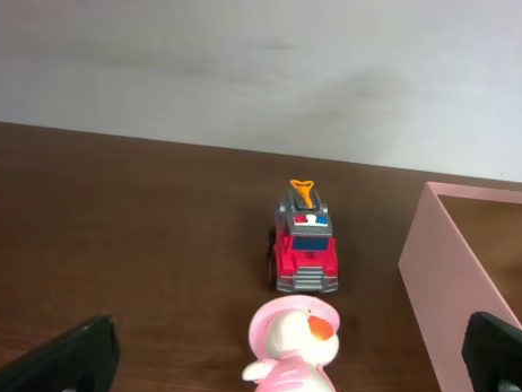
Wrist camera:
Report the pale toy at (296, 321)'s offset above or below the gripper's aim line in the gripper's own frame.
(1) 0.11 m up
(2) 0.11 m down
(2) 0.11 m down
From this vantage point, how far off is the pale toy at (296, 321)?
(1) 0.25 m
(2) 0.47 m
(1) 0.25 m
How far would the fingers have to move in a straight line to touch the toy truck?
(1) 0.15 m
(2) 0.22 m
(2) 0.22 m
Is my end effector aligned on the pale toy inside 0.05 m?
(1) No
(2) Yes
(1) No
